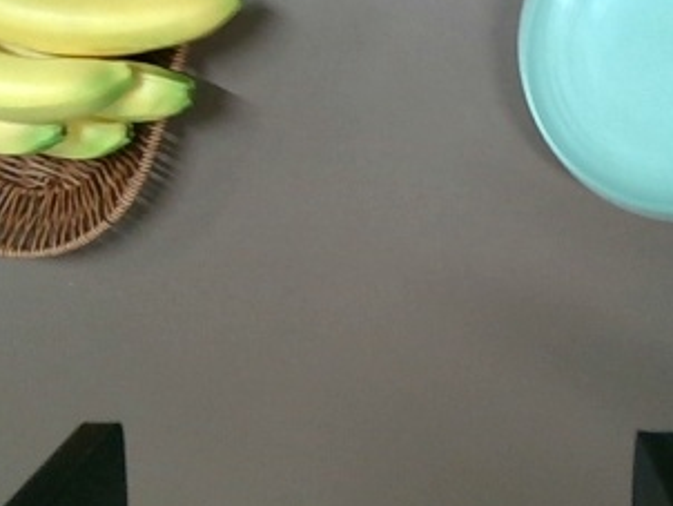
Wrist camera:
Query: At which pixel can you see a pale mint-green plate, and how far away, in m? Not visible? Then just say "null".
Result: 638,88, 0.51m
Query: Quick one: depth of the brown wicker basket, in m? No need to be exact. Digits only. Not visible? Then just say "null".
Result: 0.61
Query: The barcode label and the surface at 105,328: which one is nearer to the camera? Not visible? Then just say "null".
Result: null
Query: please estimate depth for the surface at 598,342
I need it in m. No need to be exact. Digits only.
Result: 0.56
